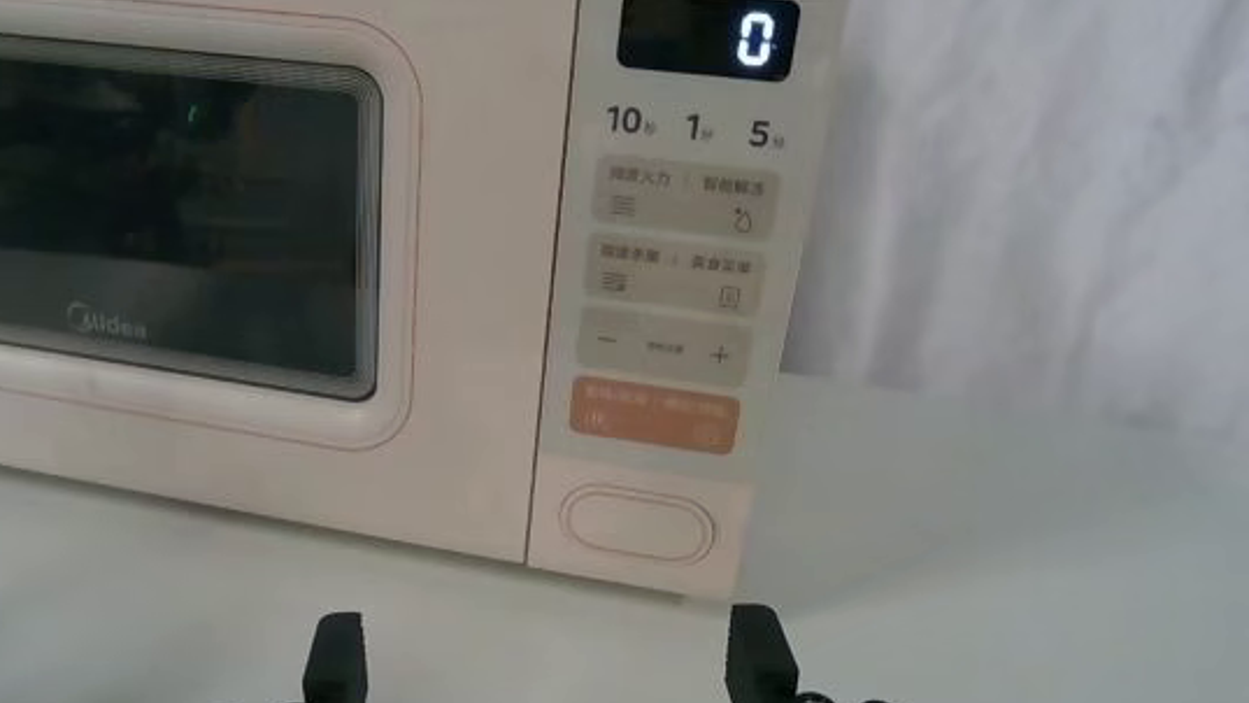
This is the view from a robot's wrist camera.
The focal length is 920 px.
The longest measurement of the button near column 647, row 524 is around 56 millimetres.
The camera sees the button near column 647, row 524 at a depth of 345 millimetres.
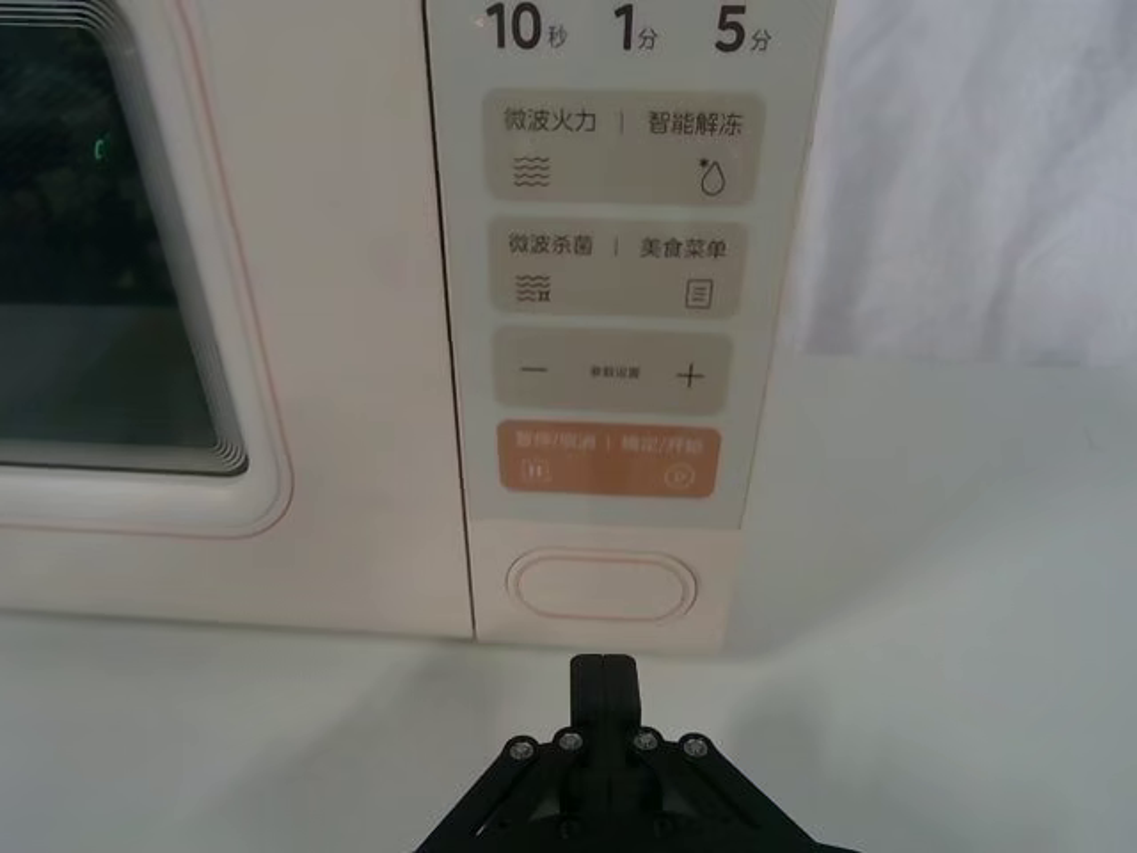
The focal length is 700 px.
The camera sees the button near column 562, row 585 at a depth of 215 millimetres.
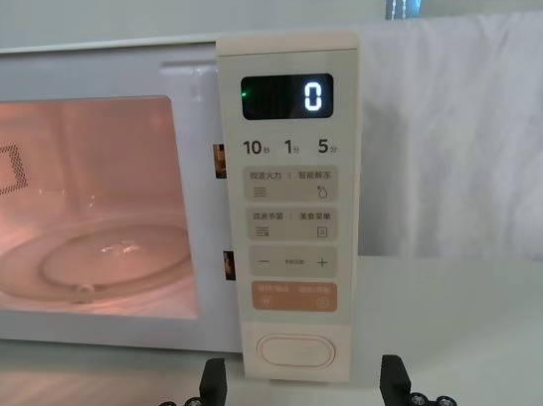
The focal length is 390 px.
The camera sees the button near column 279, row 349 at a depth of 291 millimetres.
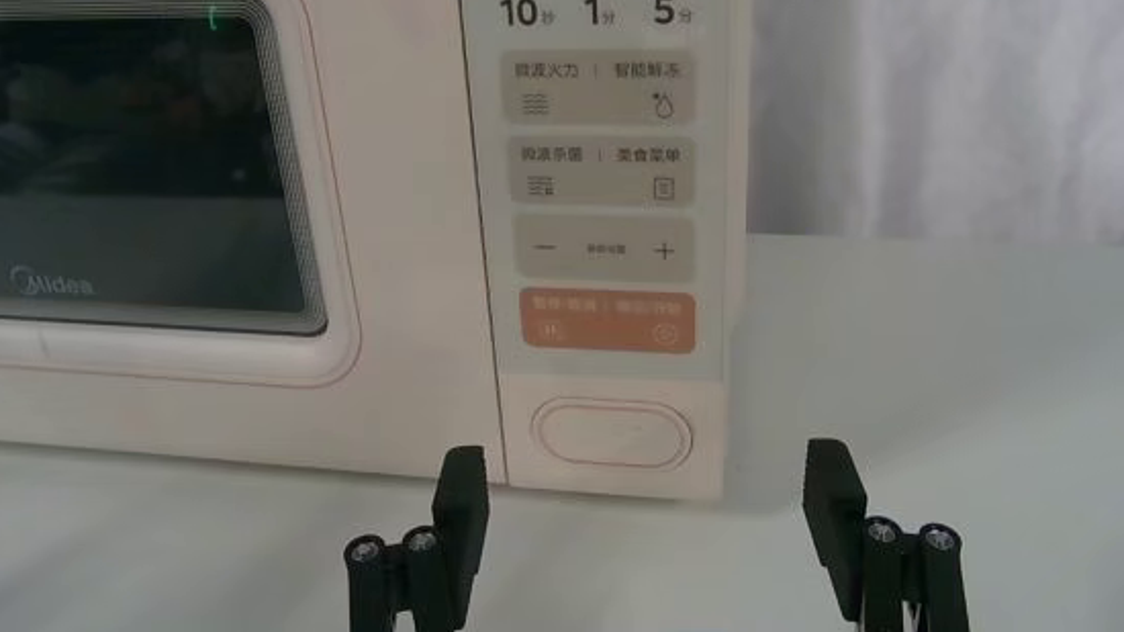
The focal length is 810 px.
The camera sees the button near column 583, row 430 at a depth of 290 millimetres.
